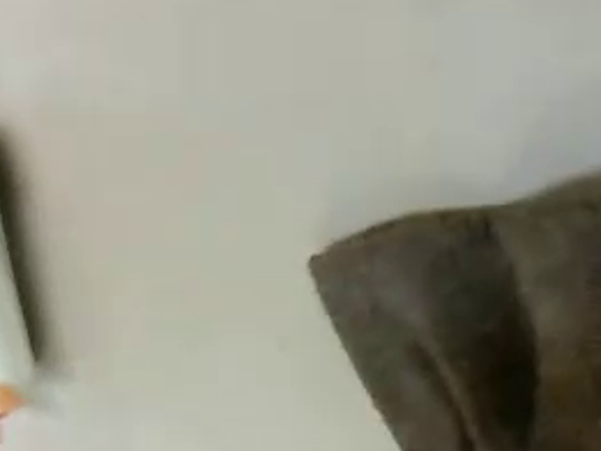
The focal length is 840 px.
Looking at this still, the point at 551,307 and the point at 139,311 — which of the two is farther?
the point at 139,311

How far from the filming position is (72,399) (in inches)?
13.52

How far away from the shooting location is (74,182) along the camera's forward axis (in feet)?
1.036

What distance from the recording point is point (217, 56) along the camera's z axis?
0.270 m

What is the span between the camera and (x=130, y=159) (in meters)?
0.298

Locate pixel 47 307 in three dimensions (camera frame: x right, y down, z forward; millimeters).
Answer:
(-106, 32, 339)

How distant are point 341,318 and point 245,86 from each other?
80 millimetres

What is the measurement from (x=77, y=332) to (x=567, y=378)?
0.668ft

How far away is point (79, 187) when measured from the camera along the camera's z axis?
31.4 cm

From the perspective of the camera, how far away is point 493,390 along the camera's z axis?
0.230m

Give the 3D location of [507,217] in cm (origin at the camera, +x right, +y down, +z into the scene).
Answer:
(5.5, -0.3, 22.0)

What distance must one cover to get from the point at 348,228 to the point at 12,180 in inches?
6.16

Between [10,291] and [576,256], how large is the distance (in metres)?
0.226

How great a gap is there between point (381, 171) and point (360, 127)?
0.047ft

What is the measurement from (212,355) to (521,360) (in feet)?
0.383

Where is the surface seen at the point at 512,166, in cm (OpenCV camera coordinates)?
(5.8, -1.7, 22.6)

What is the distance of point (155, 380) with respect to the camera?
0.315 meters

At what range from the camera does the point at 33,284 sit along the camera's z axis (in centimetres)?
34.2

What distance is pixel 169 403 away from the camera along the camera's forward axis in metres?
0.313
